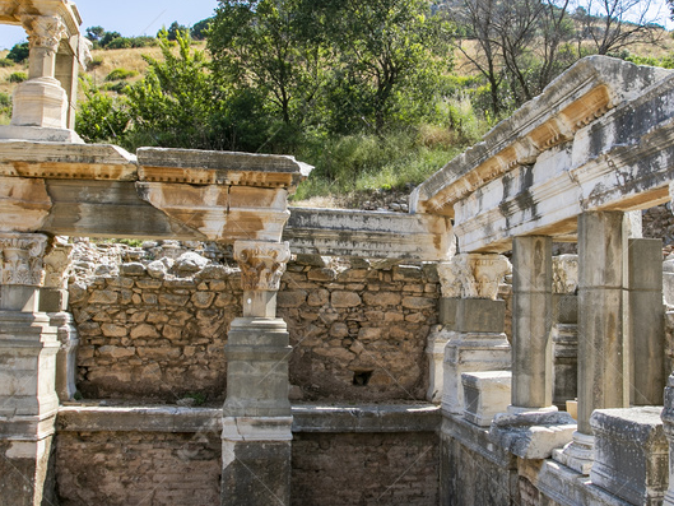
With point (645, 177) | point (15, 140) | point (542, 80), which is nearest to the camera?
point (645, 177)

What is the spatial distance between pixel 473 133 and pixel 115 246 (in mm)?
10129

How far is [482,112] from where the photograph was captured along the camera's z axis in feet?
68.2

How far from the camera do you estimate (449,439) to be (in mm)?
7347

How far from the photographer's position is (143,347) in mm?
8969

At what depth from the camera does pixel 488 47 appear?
19835 millimetres

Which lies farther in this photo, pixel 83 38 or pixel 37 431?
pixel 83 38

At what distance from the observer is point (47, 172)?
23.0 ft

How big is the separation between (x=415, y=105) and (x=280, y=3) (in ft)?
14.9

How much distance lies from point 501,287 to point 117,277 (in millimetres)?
4673

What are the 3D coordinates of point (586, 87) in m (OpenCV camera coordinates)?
(1.58, -1.04, 4.40)

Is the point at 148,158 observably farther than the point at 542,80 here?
No

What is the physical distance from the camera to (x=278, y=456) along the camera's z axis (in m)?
7.03

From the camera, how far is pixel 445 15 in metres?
20.6

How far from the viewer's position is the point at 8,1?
286 inches

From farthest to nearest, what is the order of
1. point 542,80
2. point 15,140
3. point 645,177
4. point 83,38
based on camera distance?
point 542,80, point 83,38, point 15,140, point 645,177

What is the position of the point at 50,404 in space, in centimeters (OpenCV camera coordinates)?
(-276, 147, 729)

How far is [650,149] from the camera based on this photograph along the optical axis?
12.8 ft

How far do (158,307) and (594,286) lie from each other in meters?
5.76

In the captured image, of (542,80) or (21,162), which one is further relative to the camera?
(542,80)

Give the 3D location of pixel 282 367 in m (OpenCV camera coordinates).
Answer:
(-0.52, 1.13, 7.22)

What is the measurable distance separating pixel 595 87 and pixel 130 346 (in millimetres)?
6523

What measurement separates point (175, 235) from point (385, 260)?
2971mm
